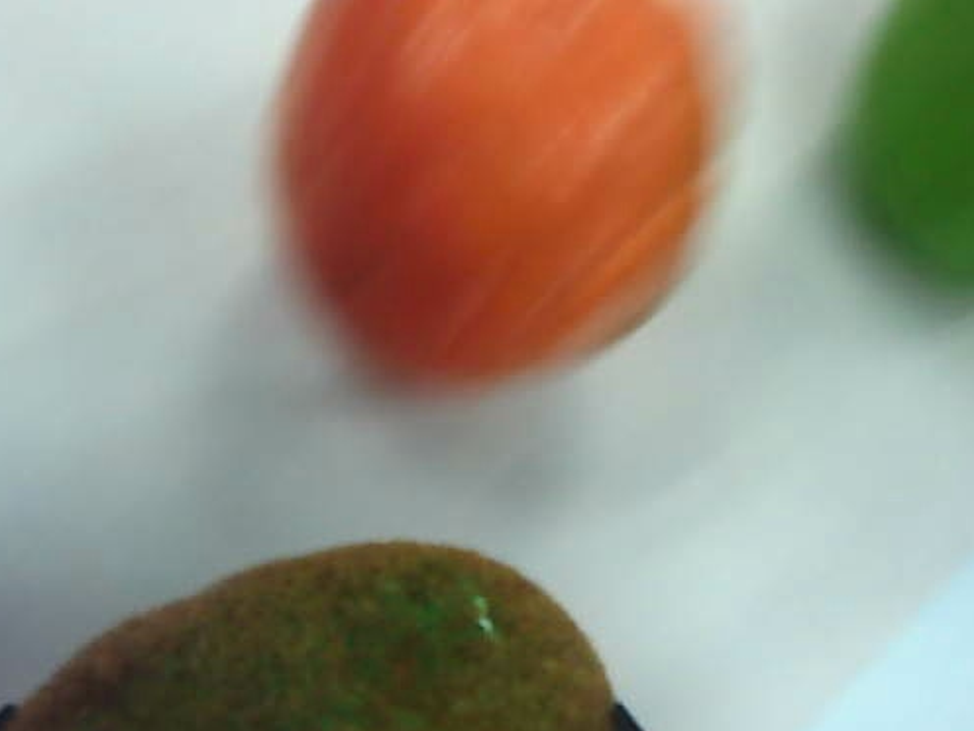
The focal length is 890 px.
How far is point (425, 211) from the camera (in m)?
0.117
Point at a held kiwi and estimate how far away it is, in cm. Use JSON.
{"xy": [309, 720], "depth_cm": 8.4}
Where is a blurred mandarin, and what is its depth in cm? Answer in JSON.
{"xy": [499, 150], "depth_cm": 11.3}
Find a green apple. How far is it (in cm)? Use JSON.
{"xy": [947, 120], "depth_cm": 15.7}
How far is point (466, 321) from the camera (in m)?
0.129
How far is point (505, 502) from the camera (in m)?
0.173
